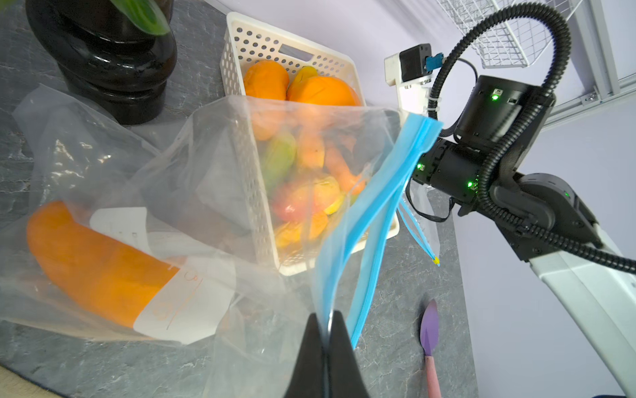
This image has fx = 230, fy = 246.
1. Looking at this photo, is the surface at (546, 158) or the surface at (502, 161) farther from where the picture was taken?
surface at (546, 158)
2. How far is the surface at (311, 14) from where the picture was taken? [cm] Round it. Just the number.
44
3. Which of the surface at (469, 325) and the surface at (285, 68) is at the front, depth-wise?
surface at (285, 68)
4. If I'm looking through this camera, how far away is the surface at (475, 146)? [cm] Round it. Just the number.
22
5. Report the depth value at the surface at (441, 326). [cm] Round it. Just the number.
57
